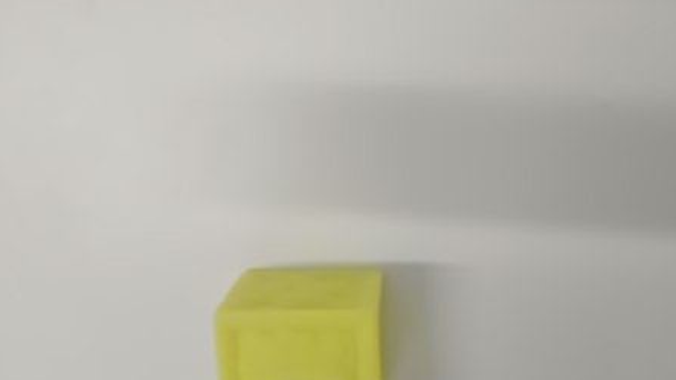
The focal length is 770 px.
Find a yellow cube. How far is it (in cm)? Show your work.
Pixel: (302, 367)
Opposite edges: (217, 365), (382, 362)
Apparent size = √((382 − 217)² + (365 − 362)²) = 165 px
Physical size ≈ 5.4 cm
Distance = focal length × physical size / apparent size = 770 × 5.4 / 165 = 25.2 cm
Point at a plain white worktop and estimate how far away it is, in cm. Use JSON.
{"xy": [632, 318], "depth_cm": 30.2}
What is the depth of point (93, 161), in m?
0.29
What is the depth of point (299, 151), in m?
0.29
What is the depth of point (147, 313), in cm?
30.5
